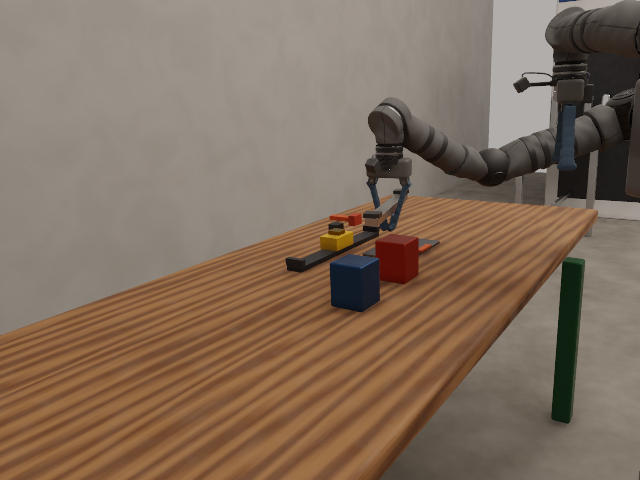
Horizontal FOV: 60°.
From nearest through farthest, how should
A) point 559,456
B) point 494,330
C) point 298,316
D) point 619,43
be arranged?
point 619,43 → point 494,330 → point 298,316 → point 559,456

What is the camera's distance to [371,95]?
5464mm

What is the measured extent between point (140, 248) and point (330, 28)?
260.4 centimetres

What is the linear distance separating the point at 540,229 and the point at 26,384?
149.1cm

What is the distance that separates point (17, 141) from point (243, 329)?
218.1cm

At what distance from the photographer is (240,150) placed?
13.182 ft

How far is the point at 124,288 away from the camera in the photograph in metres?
3.324

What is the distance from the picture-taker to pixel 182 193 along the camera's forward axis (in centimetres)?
361.4

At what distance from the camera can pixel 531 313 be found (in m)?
3.267

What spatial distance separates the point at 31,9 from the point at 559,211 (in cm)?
257.7

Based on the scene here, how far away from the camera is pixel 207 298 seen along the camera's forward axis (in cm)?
129.2

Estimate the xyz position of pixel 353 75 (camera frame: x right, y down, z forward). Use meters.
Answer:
(0.310, -1.523, 5.154)

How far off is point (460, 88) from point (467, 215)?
5.817 meters

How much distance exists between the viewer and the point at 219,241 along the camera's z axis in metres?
3.944

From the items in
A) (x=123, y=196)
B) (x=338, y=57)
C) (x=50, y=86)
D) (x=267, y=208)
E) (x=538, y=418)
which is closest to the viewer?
(x=538, y=418)

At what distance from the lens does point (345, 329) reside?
1090 millimetres

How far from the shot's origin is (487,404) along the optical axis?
2.352m

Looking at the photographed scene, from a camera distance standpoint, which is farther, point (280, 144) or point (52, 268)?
point (280, 144)

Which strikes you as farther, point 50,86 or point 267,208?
point 267,208

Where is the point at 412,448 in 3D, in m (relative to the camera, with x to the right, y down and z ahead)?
(0.346, 0.781, 2.084)

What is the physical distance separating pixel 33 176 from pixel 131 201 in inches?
23.68

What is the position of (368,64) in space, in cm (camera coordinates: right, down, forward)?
(46.6, -168.8, 535.2)
